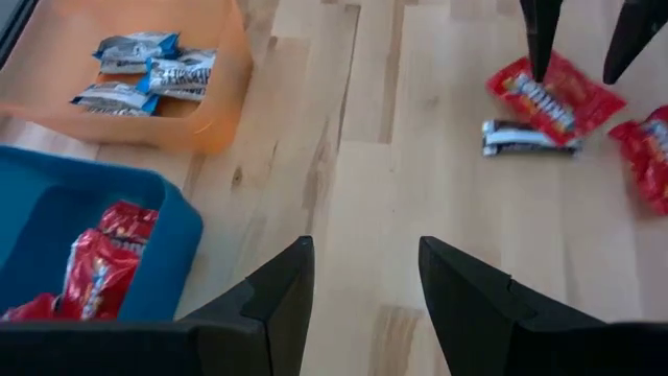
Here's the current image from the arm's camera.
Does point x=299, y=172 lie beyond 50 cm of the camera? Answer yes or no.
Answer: No
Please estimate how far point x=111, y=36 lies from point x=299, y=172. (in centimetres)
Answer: ~24.3 cm
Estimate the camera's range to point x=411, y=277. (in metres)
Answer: Close to 0.247 m.
